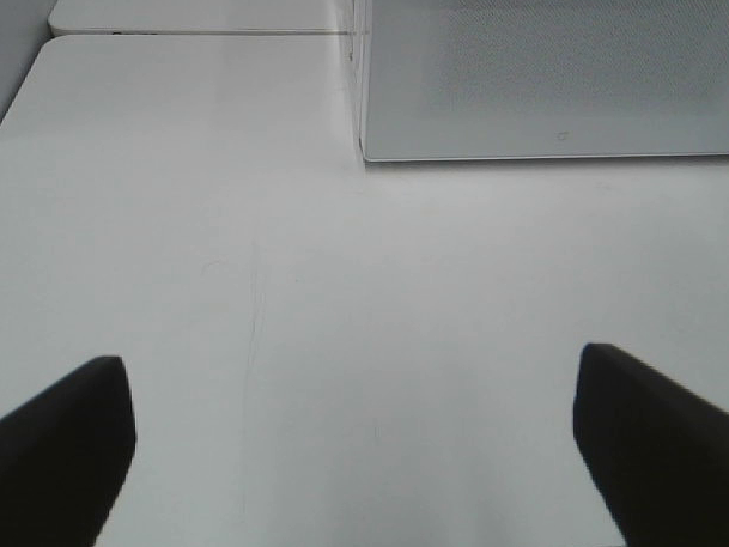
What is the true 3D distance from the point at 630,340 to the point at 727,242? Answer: 14.3 centimetres.
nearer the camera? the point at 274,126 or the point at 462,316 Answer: The point at 462,316.
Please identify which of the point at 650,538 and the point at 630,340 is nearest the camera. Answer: The point at 650,538.
